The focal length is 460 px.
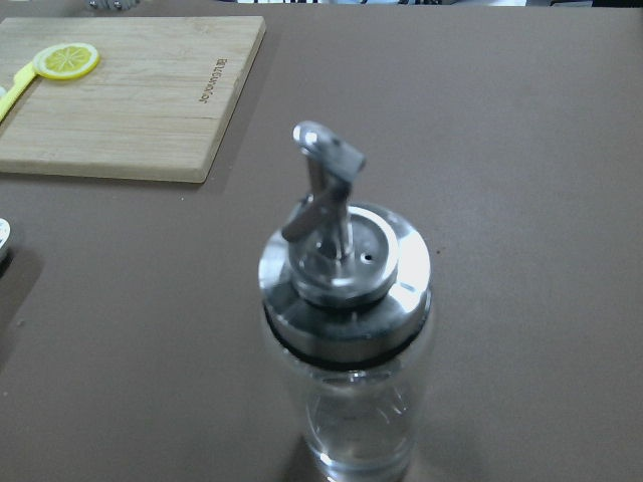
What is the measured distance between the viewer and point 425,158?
0.386 meters

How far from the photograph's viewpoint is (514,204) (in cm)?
35.0

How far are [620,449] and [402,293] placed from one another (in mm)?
203

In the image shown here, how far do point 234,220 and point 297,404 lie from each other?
8.37 inches

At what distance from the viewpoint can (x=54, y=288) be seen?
1.110 feet

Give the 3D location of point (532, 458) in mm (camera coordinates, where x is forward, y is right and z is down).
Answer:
(247, 113, 117)

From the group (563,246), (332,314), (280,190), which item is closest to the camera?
(332,314)

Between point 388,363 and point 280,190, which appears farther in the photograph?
point 280,190

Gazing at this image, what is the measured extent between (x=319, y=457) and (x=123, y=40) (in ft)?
1.583

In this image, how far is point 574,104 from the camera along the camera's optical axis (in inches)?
16.11

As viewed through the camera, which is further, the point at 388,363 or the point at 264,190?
the point at 264,190

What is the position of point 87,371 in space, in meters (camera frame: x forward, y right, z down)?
(0.299, -0.151, 0.085)

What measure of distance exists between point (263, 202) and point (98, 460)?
0.207 metres

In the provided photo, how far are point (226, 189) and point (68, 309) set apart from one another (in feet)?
0.482

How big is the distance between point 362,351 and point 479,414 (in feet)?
0.552

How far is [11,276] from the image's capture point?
13.69 inches

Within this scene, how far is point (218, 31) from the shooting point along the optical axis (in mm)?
500

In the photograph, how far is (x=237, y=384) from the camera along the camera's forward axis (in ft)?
0.938

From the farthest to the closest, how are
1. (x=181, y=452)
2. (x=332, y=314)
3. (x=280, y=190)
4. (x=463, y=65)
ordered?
(x=463, y=65) → (x=280, y=190) → (x=181, y=452) → (x=332, y=314)

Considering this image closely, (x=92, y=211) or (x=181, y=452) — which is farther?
(x=92, y=211)

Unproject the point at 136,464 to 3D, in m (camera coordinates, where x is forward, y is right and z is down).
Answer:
(0.263, -0.105, 0.128)

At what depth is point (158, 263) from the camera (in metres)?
0.345

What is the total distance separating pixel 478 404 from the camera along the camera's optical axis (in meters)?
0.267
